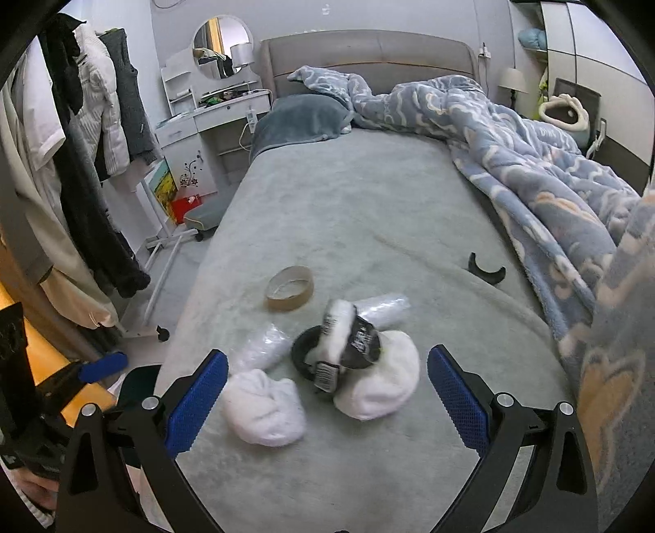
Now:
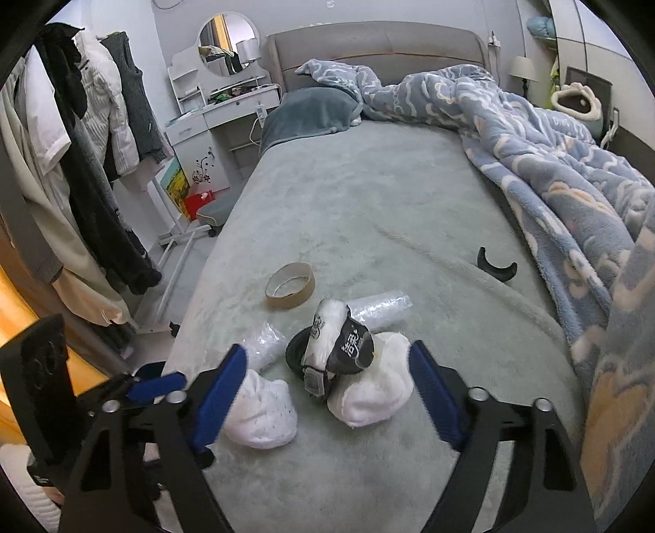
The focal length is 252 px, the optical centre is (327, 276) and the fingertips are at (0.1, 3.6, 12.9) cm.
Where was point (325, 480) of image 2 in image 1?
[334, 475]
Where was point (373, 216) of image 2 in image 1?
[369, 223]
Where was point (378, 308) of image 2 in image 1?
[379, 309]
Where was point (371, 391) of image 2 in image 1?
[380, 384]
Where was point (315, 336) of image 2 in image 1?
[327, 333]
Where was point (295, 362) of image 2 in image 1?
[300, 361]
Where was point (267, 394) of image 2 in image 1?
[278, 392]
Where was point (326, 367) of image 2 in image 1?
[339, 362]
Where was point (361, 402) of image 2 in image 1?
[371, 395]
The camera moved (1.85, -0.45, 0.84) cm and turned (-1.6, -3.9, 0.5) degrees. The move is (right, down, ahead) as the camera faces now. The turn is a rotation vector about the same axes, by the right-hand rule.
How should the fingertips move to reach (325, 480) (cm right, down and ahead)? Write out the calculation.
Same point in image 1: (334, 475)
Lens distortion: too large to triangulate
Depth ≈ 13.7 cm
Right of the camera ≈ -0.1 cm
Down from the camera ≈ 14.7 cm
From the fingertips = (right, down, depth) − fingertips = (-0.1, 14.7, 13.7) − (0.1, 3.6, 12.9) = (-0.2, 11.1, 0.8) cm
Between the fingers? no
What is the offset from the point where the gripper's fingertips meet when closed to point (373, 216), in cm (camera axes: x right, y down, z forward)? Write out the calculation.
Same point in image 1: (369, 223)
Lens distortion: too large to triangulate
Depth ≈ 35.8 cm
Right of the camera ≈ 6.8 cm
Down from the camera ≈ -8.7 cm
From the fingertips = (right, down, depth) − fingertips = (6.8, -8.7, 35.8) − (0.1, 3.6, 12.9) = (6.7, -12.3, 22.9) cm
Between the fingers? no
